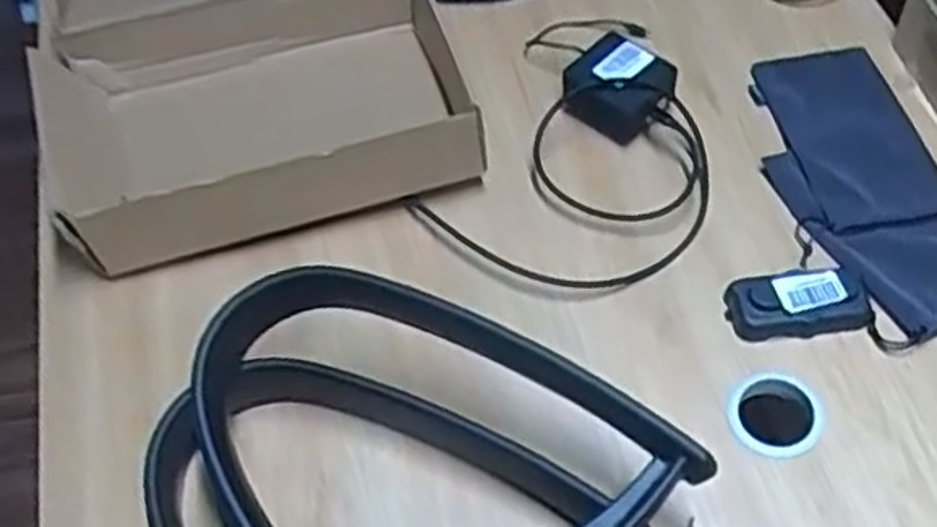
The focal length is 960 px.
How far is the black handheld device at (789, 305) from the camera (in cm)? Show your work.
Edge pixels: (726, 316), (866, 293)
Real size ~ 10.9 cm
Size in pixels = sqrt((866 - 726)**2 + (316 - 293)**2) = 142 px
Distance from the camera = focal length * real size / size in pixels = 960 * 10.9 / 142 = 73.7 cm
